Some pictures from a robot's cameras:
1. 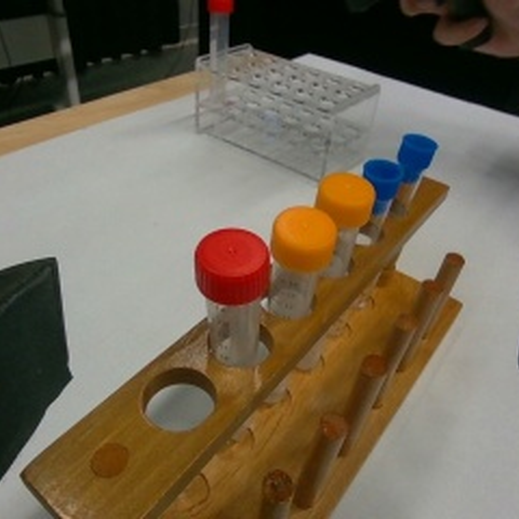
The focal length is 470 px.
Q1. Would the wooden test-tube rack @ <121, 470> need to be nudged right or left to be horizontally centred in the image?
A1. Right

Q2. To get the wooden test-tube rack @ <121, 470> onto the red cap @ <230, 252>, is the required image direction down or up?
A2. Up

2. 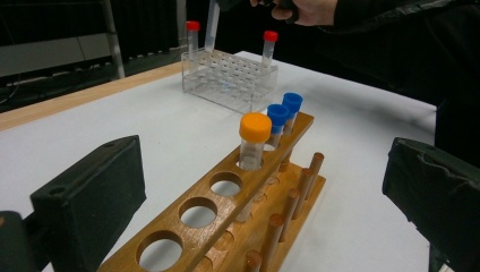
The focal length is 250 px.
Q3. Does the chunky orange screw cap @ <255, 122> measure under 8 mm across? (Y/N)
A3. N

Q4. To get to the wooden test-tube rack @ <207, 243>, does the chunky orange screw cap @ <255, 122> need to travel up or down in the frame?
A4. Down

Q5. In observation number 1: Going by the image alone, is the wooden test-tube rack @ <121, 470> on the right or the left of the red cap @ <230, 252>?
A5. Left

